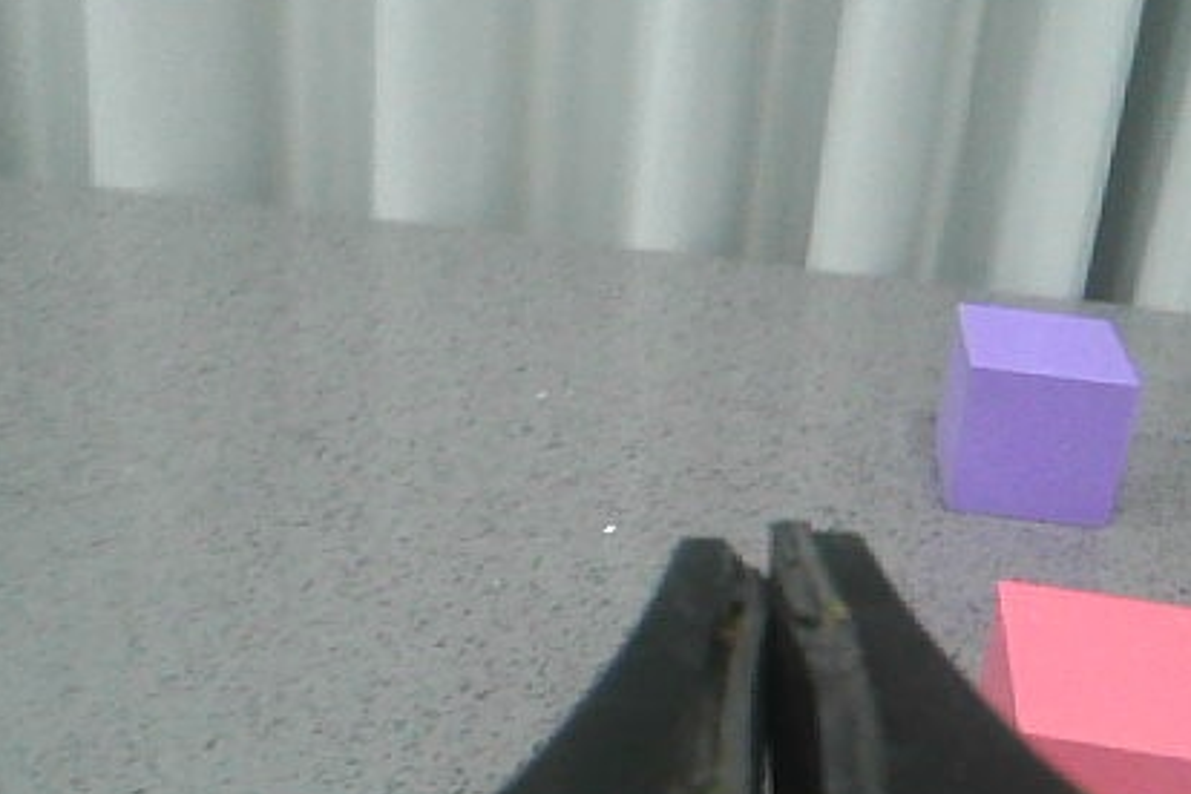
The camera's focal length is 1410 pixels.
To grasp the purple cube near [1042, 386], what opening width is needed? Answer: around 69 millimeters
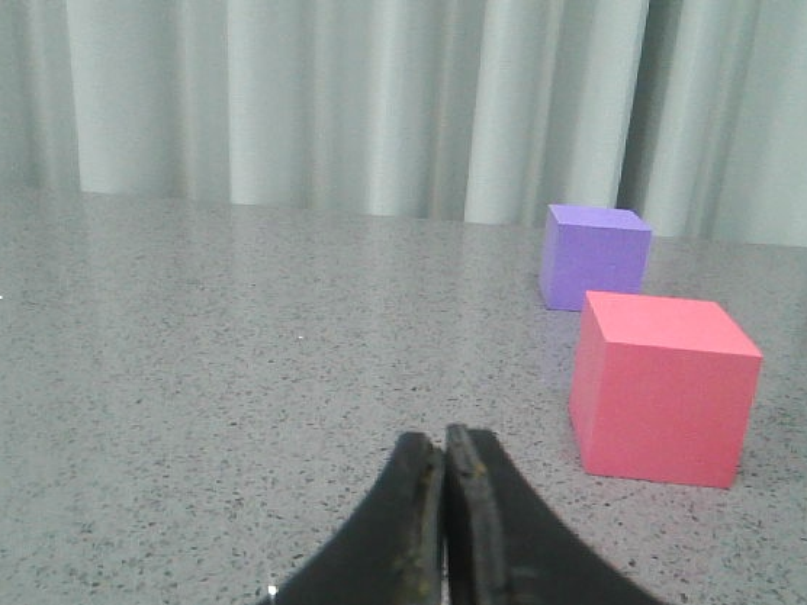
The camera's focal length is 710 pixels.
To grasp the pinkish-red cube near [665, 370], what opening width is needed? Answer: around 76 millimeters
